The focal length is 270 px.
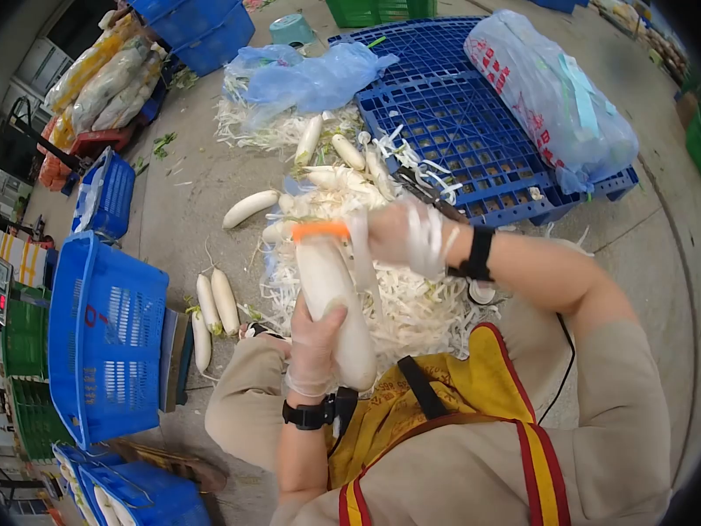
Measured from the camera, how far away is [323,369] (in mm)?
309

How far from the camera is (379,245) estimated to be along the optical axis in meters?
0.302

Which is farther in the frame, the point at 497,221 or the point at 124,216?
the point at 124,216

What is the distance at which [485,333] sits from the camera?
15.27 inches

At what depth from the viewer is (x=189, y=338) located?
0.838 meters

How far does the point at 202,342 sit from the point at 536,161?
4.099ft

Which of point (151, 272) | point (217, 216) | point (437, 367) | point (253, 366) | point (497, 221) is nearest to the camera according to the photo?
point (437, 367)

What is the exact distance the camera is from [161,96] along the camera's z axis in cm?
162.3

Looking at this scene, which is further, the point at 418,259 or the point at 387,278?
the point at 387,278

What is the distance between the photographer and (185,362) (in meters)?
0.825

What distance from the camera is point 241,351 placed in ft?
1.905

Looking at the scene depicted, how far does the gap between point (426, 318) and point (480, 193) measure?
36.8 cm

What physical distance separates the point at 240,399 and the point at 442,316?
1.694ft

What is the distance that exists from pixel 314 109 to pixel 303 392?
40.47 inches

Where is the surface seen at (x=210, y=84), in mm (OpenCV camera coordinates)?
(-950, -1255, 1384)

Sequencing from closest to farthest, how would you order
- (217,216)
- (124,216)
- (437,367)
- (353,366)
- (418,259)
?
(418,259), (353,366), (437,367), (217,216), (124,216)

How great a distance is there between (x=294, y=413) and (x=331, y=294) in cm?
15.9

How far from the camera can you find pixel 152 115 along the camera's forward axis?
1.544 meters

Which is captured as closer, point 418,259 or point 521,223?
point 418,259

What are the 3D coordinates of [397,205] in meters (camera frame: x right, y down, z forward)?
(0.053, -0.064, 0.295)

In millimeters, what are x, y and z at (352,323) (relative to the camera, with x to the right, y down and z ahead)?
(3, 72, 313)

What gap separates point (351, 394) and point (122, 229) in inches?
63.87

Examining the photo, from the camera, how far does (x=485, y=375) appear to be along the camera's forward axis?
0.352m
